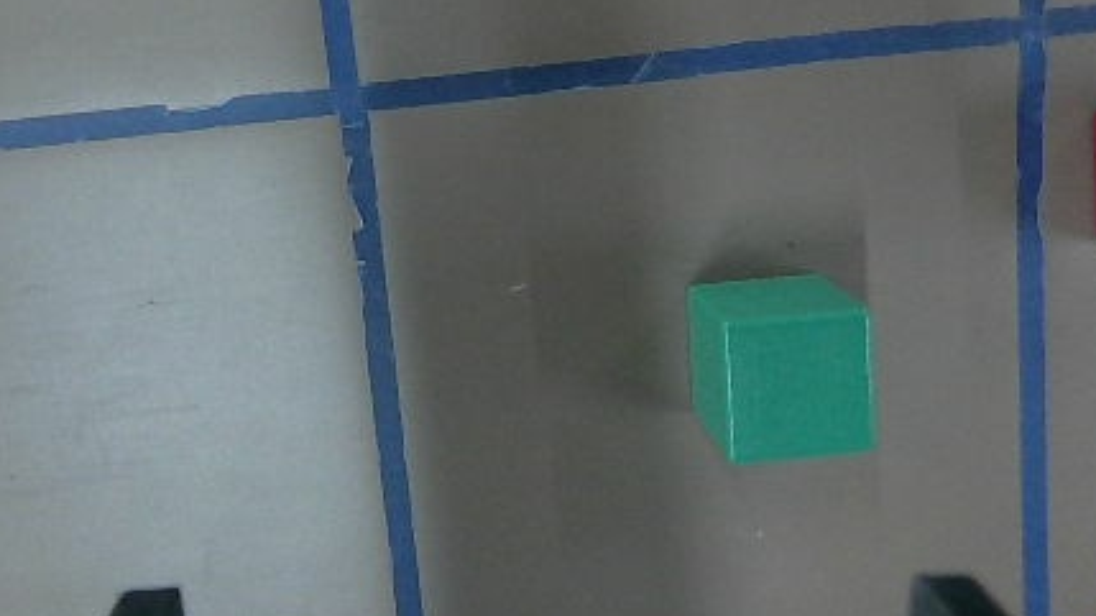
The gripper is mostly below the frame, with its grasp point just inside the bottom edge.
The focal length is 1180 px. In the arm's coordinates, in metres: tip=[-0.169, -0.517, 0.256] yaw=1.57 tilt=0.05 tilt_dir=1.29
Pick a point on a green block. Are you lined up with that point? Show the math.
Green block: pixel (777, 343)
Where the gripper would land: (449, 251)
Gap right in the image ≈ 0.103 m
Gap up in the image ≈ -0.024 m
Image right, in the arm's axes = (cos(yaw), sin(yaw)) = (cos(1.57), sin(1.57)) = (0.001, 1.000)
Image up, in the arm's axes = (-sin(yaw), cos(yaw)) = (-1.000, 0.001)
Move = gap right · image right + gap up · image up = 0.103 · (0.001, 1.000) + (-0.024) · (-1.000, 0.001) = (0.024, 0.103) m
Target = tip + move = (-0.169, -0.517) + (0.024, 0.103) = (-0.145, -0.414) m
Distance to move = √(0.024² + 0.103²) = 0.106 m
Lined up (within 0.02 m)? 0.106 ≥ 0.02, so no
